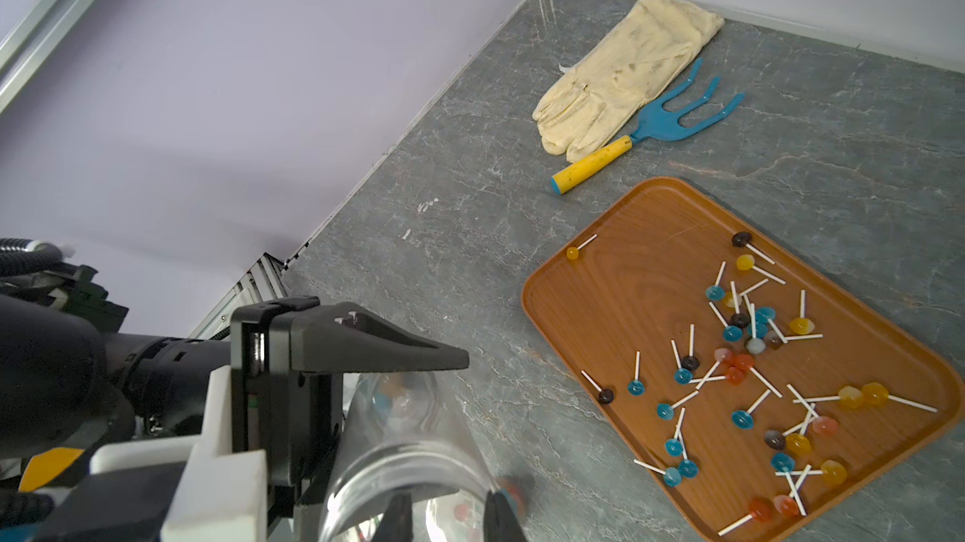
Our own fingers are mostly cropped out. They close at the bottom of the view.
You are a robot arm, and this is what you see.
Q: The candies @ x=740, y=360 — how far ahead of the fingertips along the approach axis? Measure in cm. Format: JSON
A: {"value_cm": 21.8}
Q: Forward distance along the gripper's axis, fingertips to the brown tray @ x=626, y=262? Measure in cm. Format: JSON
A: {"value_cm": 33.4}
